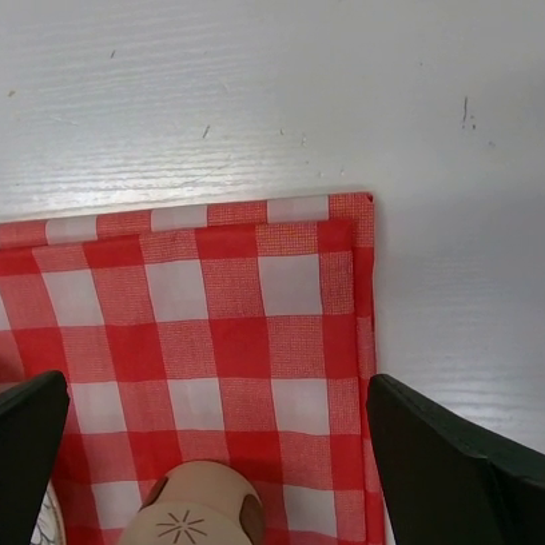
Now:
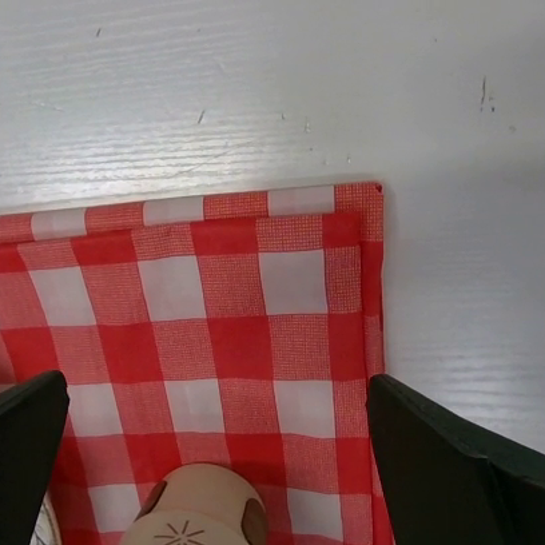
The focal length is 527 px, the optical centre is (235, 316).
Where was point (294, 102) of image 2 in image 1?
[292, 119]
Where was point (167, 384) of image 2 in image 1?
[170, 382]
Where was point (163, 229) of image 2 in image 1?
[169, 234]
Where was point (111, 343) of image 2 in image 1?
[117, 343]
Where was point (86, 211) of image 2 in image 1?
[97, 218]
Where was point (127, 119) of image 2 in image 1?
[137, 133]
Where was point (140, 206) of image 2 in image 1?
[148, 213]
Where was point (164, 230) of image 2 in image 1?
[171, 235]
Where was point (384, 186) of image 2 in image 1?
[374, 196]
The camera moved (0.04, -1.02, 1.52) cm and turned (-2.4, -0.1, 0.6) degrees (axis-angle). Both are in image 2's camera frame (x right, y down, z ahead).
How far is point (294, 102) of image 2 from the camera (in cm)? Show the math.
In image 1: (292, 119)
Lens distortion: small
With the camera's turn undone = (292, 119) rotated by (2.4, 0.1, -0.6) degrees = (292, 93)
Disparity in y = 93 − 102 = -9 px, too small to triangulate
Depth by eye ≈ 22.1 cm
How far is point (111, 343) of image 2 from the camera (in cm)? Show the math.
In image 1: (117, 343)
Lens distortion: small
With the camera's turn undone = (117, 343) rotated by (2.4, 0.1, -0.6) degrees = (118, 322)
Disparity in y = 322 − 343 = -21 px
Pixels from centre = 322 − 316 = 6 px
Depth = (focal length × move down − pixels from centre × move ahead) / disparity = (527 × (-1.02) − 6 × 1.52) / (-21) = (-537.54 − 9.12) / (-21) = -546.66 / (-21) = 26.0 cm
